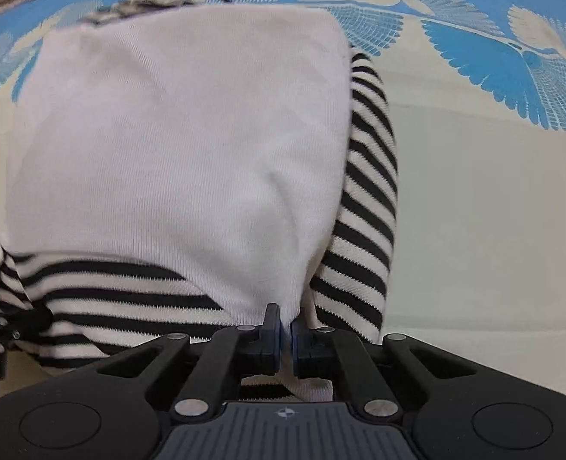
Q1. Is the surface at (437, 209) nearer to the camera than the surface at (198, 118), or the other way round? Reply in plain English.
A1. Between the surface at (198, 118) and the surface at (437, 209), the one more in the foreground is the surface at (198, 118).

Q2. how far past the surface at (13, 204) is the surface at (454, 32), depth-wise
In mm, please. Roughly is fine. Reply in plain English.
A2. The distance from the camera to the surface at (454, 32) exceeds that to the surface at (13, 204) by 133 mm.

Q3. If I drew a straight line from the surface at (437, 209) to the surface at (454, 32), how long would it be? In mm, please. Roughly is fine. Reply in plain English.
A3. Between the surface at (437, 209) and the surface at (454, 32), the distance is 251 mm.

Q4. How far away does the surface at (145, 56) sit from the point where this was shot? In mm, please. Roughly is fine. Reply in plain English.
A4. The distance from the camera to the surface at (145, 56) is 161 mm.

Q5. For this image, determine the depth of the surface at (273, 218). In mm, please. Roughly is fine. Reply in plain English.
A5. Seen from the camera, the surface at (273, 218) lies at a depth of 142 mm.

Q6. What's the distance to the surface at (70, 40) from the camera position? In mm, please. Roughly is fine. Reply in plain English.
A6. The camera is separated from the surface at (70, 40) by 170 mm.

